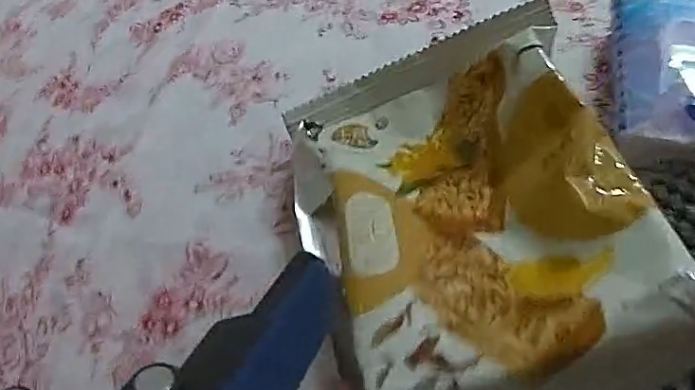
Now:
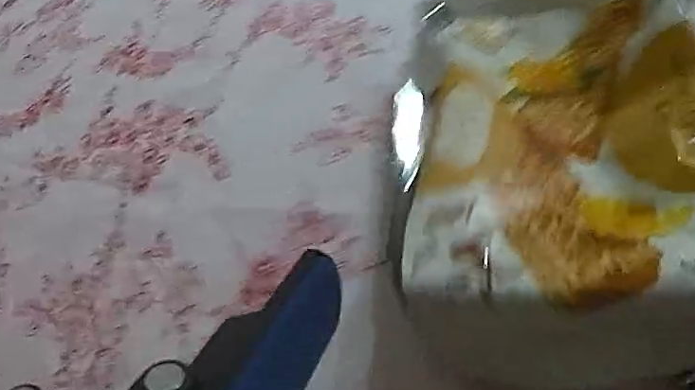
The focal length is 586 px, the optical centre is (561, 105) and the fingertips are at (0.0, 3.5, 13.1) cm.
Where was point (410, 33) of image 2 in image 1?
[305, 81]
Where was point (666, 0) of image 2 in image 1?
[525, 55]
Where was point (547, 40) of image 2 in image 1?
[417, 124]
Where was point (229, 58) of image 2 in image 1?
[149, 96]
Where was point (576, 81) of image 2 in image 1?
[455, 158]
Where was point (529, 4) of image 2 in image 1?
[394, 89]
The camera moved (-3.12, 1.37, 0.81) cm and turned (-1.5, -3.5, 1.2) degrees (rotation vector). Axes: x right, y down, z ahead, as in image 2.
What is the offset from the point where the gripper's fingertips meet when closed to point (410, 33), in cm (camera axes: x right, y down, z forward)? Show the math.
In image 1: (305, 81)
Lens distortion: too large to triangulate
Estimated depth ≈ 21.4 cm
Right of the camera ≈ -5.7 cm
Down from the camera ≈ -2.7 cm
Offset = (right, down, depth) - fingertips = (-5.7, -2.7, 21.4) - (0.0, 3.5, 13.1) = (-5.7, -6.2, 8.3) cm
Between the fingers? no
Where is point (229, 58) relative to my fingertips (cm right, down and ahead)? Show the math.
In image 1: (149, 96)
Lens distortion: too large to triangulate
Estimated depth ≈ 21.1 cm
Right of the camera ≈ -13.5 cm
Down from the camera ≈ -1.9 cm
Offset = (right, down, depth) - fingertips = (-13.5, -1.9, 21.1) - (0.0, 3.5, 13.1) = (-13.5, -5.4, 8.0) cm
Between the fingers? no
